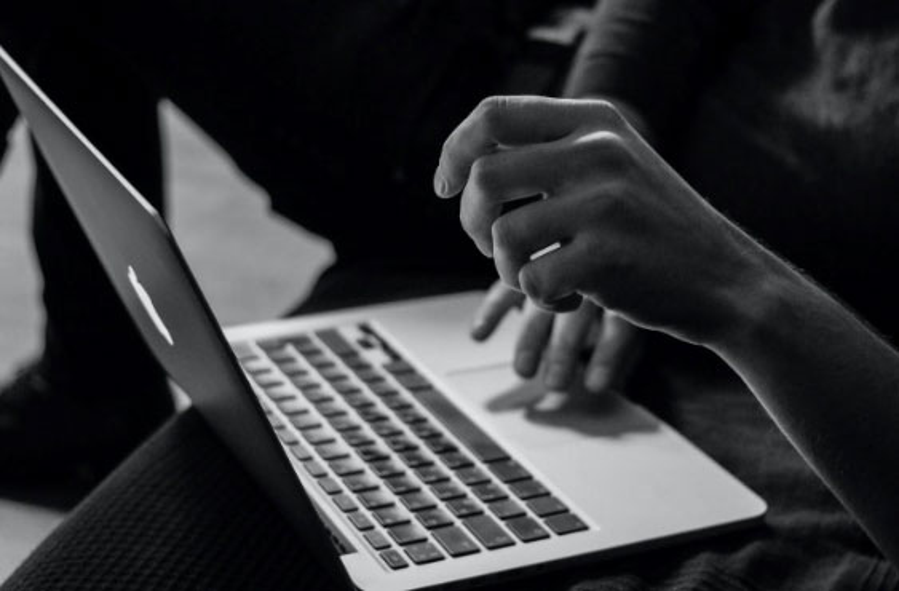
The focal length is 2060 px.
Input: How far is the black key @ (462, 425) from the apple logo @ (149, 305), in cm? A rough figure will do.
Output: 18
